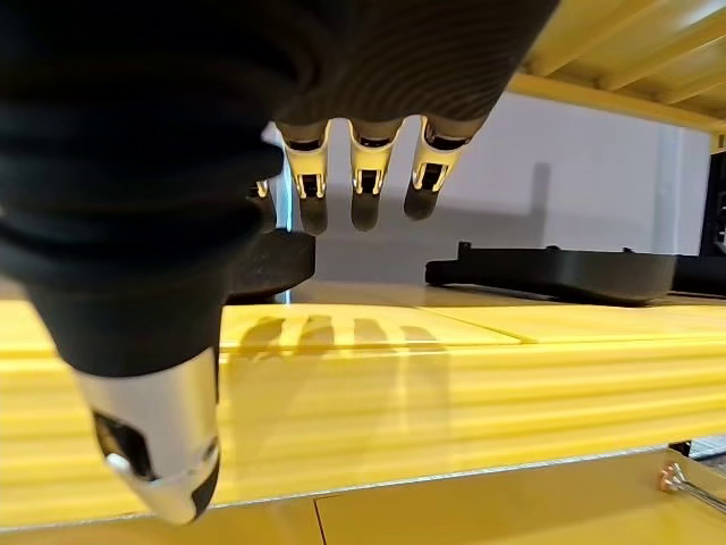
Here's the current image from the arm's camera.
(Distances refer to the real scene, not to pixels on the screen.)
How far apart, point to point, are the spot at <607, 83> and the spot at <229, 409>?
67.5 centimetres
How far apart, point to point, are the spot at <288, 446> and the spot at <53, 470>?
6.1 centimetres
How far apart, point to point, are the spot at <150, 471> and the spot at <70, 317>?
3.6 centimetres
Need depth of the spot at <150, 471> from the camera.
7.0 centimetres
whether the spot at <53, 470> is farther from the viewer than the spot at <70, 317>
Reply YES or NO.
YES
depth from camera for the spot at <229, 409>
10.0 centimetres
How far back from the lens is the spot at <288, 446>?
10.6 centimetres
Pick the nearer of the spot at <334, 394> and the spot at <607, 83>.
The spot at <334, 394>
